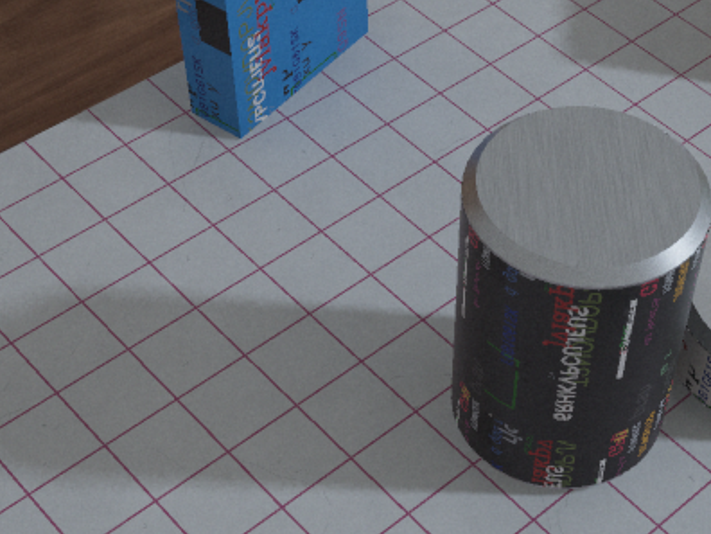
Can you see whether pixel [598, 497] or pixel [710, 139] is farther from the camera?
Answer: Pixel [710, 139].
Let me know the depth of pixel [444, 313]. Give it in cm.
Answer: Around 52.7 cm.
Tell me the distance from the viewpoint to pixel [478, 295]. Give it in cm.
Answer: Around 42.5 cm.
